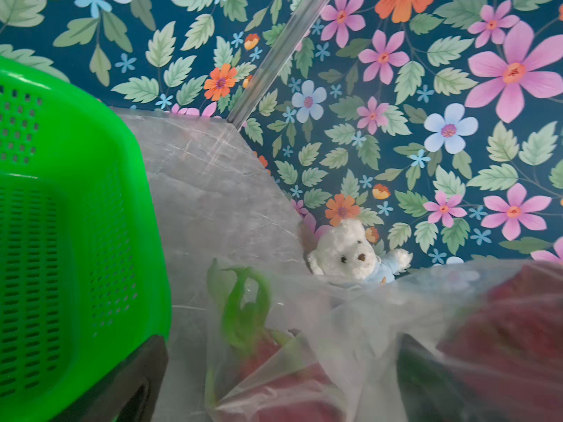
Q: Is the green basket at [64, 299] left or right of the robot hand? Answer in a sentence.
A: To bring the tool in line with the green basket, nudge it left.
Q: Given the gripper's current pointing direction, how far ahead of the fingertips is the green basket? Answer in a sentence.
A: The approach depth from the fingertips to the green basket is about 0.092 metres.
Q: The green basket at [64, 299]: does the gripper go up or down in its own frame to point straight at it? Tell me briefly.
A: Move the gripper down.
